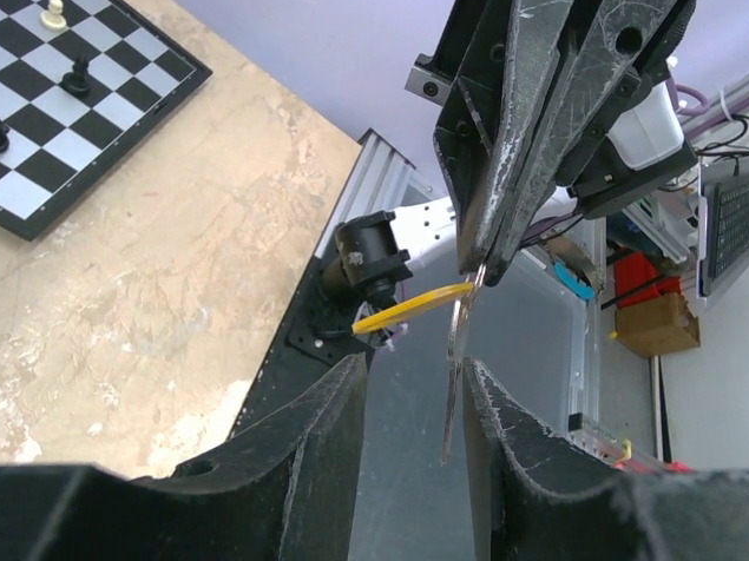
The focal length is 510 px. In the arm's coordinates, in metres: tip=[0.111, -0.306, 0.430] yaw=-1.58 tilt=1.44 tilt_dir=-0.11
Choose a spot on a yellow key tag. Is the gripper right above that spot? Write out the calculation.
Yellow key tag: pixel (445, 295)
Spot straight below the gripper: (121, 515)
Gap right in the image: about 0.000 m
Gap up in the image: about 0.017 m
Image right, in the arm's axes = (cos(yaw), sin(yaw)) = (cos(-1.58), sin(-1.58)) = (-0.009, -1.000)
Image up, in the arm's axes = (-sin(yaw), cos(yaw)) = (1.000, -0.009)
Move = gap right * image right + gap up * image up = 0.000 * (-0.009, -1.000) + 0.017 * (1.000, -0.009) = (0.017, 0.000) m
New position = tip + move = (0.111, -0.306) + (0.017, 0.000) = (0.128, -0.306) m
Length of the move = sqrt(0.017^2 + 0.000^2) = 0.017 m
Lined up (within 0.02 m)? 0.017 < 0.02, so yes
